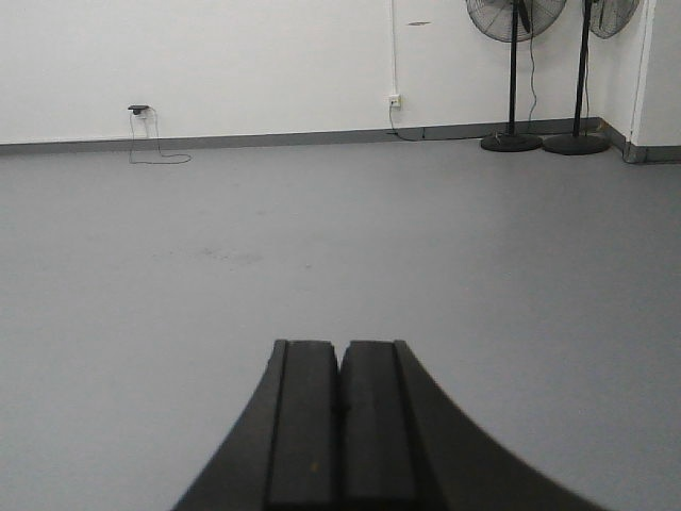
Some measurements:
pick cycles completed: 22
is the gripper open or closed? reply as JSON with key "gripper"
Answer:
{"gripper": "closed"}
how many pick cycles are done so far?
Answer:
22 pick cycles
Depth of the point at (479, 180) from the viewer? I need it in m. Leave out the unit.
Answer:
2.95
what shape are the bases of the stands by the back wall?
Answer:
round, flat discs
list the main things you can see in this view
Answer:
gripper fingers, grey floor, white wall, two pedestal fans, cables, wall outlet, small black device
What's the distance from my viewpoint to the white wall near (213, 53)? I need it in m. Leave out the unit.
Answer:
3.94
